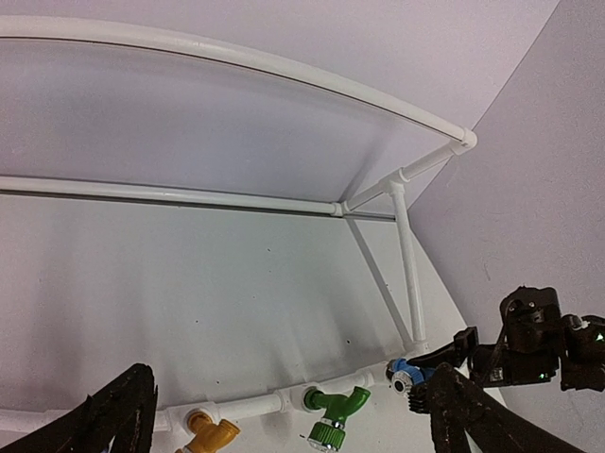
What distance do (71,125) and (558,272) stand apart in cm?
99.4

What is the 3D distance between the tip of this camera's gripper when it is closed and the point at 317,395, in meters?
0.318

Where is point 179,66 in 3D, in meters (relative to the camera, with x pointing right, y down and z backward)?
(-0.177, -0.237, -0.435)

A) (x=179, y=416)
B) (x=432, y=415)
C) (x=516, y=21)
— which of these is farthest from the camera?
(x=516, y=21)

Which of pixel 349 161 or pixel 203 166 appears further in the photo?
pixel 349 161

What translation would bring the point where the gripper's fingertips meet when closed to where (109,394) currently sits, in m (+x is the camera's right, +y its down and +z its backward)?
(-0.051, -0.005, 0.025)

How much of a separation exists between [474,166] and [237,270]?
64.5 cm

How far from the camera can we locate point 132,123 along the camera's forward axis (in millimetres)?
478

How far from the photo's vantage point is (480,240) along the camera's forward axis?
2.363ft

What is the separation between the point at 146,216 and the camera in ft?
1.769

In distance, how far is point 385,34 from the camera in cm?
48.7

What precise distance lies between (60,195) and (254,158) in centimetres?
38.3

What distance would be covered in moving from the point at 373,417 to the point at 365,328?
0.561 ft

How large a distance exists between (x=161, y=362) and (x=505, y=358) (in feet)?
1.425

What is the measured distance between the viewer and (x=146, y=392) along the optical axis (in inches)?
3.38

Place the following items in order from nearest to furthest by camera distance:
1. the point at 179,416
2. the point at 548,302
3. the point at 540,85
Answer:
the point at 548,302, the point at 179,416, the point at 540,85

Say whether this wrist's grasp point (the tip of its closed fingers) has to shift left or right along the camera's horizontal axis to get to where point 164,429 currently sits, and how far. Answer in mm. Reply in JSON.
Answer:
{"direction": "left", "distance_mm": 158}

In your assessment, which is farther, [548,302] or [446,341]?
[446,341]

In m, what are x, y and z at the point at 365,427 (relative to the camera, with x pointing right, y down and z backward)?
(0.111, 0.323, -0.425)

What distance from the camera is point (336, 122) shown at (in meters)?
0.612

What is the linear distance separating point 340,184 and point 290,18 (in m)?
0.416

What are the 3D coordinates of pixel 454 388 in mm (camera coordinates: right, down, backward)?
(46, 49, -77)

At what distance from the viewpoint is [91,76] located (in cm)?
39.1

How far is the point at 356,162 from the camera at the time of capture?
2.348 ft

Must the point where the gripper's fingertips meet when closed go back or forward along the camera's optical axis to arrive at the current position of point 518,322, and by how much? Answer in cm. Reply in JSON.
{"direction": "forward", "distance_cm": 19.0}

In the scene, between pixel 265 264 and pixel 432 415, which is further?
pixel 265 264

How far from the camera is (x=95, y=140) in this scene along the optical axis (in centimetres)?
47.3
